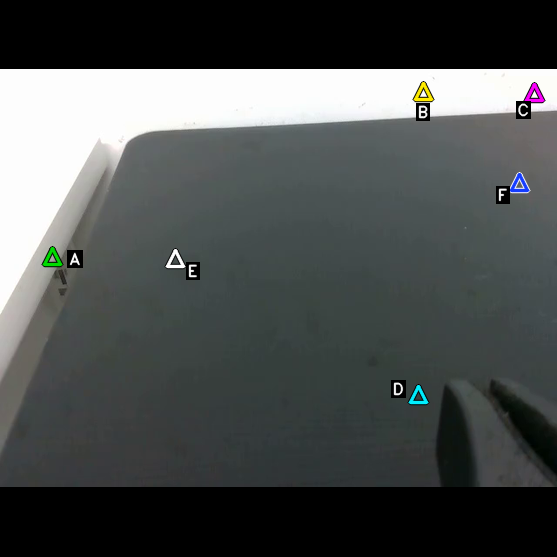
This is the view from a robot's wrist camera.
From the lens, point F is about 441 millimetres away.
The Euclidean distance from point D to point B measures 374 millimetres.
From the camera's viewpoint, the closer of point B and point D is point D.
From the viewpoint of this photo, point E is 388 millimetres away.
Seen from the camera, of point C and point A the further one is point C.
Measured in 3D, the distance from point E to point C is 420 millimetres.
